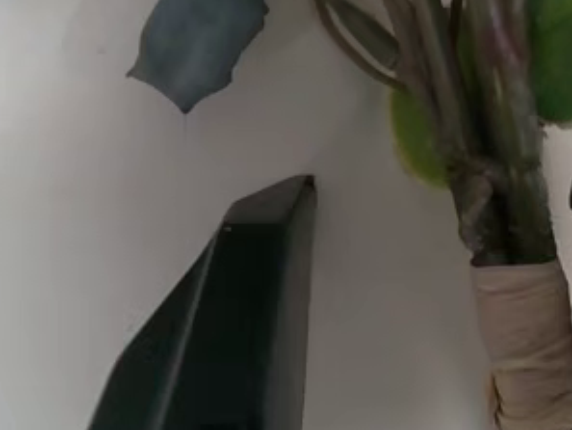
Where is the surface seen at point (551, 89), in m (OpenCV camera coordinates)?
(0.034, -0.016, 0.093)

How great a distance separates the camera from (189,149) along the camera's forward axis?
4.44 inches

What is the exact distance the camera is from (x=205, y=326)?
0.074m

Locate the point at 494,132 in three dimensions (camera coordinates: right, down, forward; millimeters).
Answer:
(26, -10, 93)

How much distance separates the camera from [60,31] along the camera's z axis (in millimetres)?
110

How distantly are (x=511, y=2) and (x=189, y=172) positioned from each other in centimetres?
5.1

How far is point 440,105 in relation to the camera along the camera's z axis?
0.315 feet

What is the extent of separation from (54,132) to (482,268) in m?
0.062

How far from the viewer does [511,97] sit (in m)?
0.092

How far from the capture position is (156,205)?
0.369ft

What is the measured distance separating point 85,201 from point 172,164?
0.013m

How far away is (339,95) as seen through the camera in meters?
0.114

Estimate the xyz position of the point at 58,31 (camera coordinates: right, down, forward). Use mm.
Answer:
(-32, -26, 110)

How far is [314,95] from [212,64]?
16 millimetres

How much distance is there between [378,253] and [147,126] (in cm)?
3.9

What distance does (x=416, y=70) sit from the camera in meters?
0.099

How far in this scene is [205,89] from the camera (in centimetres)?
10.9

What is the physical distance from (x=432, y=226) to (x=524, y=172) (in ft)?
0.081
